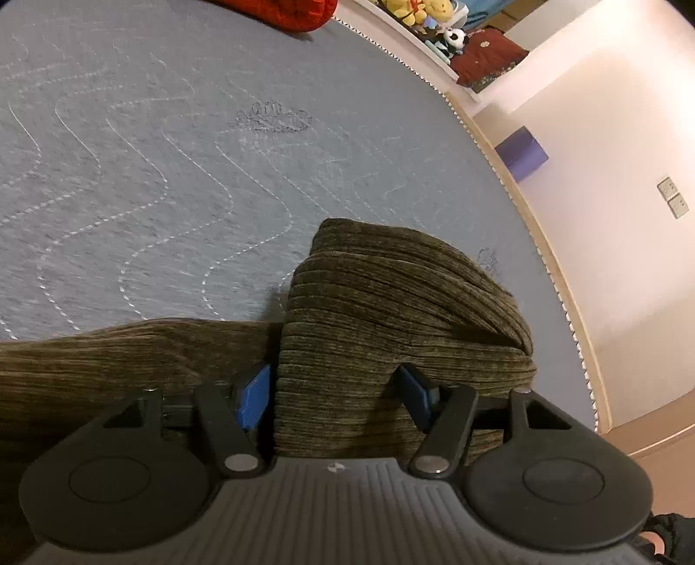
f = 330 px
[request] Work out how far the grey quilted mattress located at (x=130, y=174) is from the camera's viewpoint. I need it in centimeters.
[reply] Depth: 18.5 centimeters.
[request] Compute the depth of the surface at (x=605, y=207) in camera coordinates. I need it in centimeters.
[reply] Its depth is about 101.1 centimeters.
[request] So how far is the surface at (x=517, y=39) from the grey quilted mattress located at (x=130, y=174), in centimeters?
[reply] They're about 180.4 centimeters apart.
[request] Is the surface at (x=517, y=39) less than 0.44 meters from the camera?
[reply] no
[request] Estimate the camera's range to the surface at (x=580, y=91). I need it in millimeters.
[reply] The camera is 1044 millimeters from the surface at (x=580, y=91).
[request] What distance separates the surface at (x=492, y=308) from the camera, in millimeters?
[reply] Looks like 138 millimeters.
